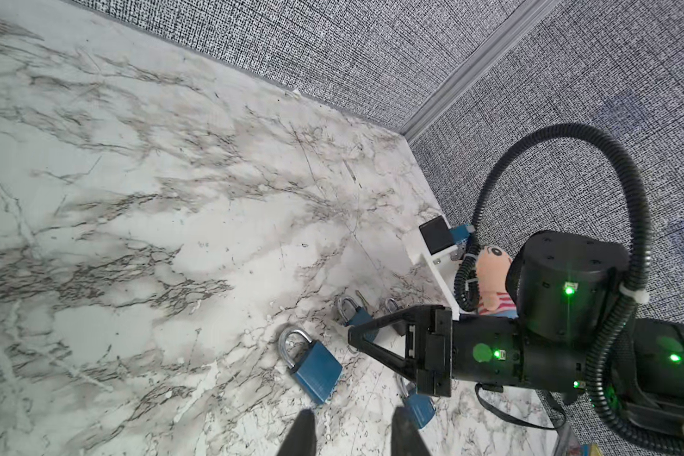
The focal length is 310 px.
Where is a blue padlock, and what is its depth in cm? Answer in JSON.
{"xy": [318, 369], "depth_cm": 30.1}
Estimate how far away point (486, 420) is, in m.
0.469
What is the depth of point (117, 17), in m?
0.385
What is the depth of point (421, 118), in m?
0.812
